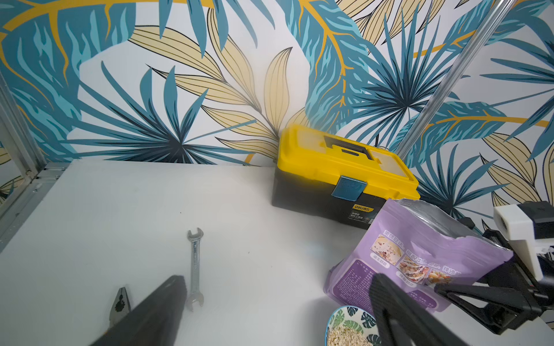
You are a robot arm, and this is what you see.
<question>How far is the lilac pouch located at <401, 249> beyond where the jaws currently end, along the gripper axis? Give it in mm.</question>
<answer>152mm</answer>
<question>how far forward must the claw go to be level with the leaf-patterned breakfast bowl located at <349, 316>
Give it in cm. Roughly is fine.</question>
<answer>13cm</answer>
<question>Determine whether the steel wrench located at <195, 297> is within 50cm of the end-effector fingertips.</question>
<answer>yes</answer>
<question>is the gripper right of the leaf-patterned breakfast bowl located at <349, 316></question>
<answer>no</answer>
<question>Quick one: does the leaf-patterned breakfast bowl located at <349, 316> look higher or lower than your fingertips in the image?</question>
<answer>lower</answer>
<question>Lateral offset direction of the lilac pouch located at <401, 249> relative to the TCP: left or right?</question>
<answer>right</answer>
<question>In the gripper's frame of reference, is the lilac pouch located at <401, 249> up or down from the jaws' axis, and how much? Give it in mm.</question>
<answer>144mm down</answer>
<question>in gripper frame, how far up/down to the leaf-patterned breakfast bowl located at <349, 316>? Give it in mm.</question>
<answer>267mm down</answer>
